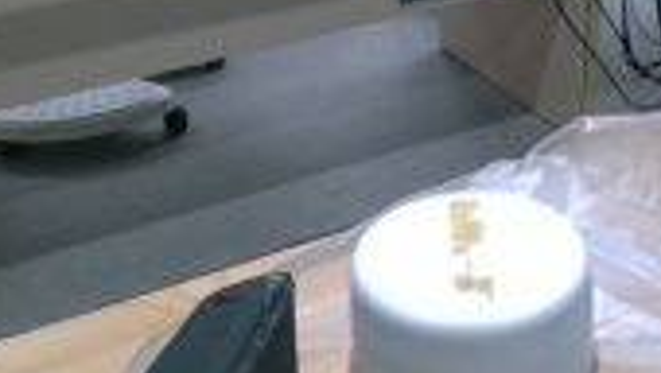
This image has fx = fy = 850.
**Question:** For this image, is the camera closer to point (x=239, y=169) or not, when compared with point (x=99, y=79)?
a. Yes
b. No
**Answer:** b.

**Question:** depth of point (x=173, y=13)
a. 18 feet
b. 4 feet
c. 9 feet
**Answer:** b.

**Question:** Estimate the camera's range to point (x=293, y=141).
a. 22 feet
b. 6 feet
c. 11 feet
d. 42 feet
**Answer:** b.

